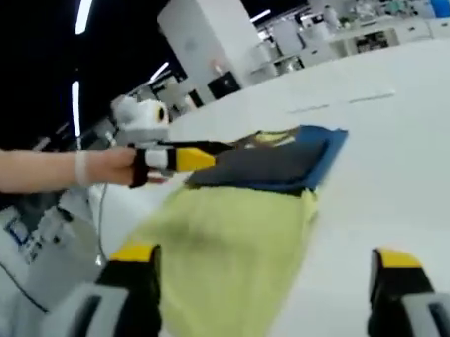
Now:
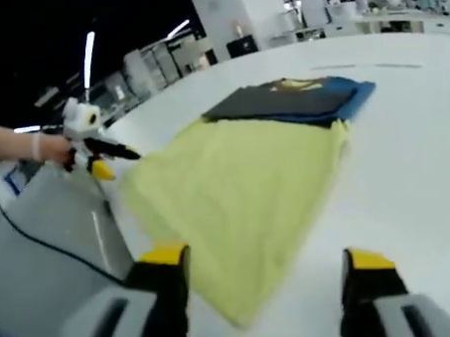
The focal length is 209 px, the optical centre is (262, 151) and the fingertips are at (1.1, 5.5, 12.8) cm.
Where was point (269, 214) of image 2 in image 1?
[247, 289]
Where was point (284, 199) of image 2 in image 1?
[259, 276]
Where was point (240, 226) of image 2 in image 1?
[223, 299]
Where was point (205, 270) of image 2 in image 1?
[194, 334]
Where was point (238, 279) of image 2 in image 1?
out of view
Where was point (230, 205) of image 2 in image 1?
[213, 279]
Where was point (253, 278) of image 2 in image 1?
out of view
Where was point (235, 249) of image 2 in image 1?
[219, 318]
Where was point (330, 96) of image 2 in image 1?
[301, 155]
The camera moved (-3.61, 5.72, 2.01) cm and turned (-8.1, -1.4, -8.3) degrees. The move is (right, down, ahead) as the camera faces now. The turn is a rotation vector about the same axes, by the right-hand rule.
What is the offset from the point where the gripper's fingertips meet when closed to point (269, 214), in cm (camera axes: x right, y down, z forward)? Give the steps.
Same point in image 1: (247, 289)
Lens distortion: too large to triangulate
Depth by eye ~ 18.0 cm
Right of the camera ~ 0.6 cm
Down from the camera ~ 5.6 cm
From the fingertips = (right, down, depth) - fingertips = (0.6, 5.6, 18.0) - (1.1, 5.5, 12.8) = (-0.5, 0.1, 5.2) cm
Between the fingers? no
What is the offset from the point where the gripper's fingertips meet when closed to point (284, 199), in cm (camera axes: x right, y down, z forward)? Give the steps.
Same point in image 1: (259, 276)
Lens distortion: too large to triangulate
Depth by eye ~ 18.9 cm
Right of the camera = (x - centre x) * depth / focal length = (284 - 262) * 18.9 / 209 = 2.0 cm
Down from the camera = (y - centre y) * depth / focal length = (199 - 151) * 18.9 / 209 = 4.3 cm
From the fingertips = (right, down, depth) - fingertips = (2.0, 4.3, 18.9) - (1.1, 5.5, 12.8) = (0.9, -1.2, 6.1) cm
Between the fingers? no
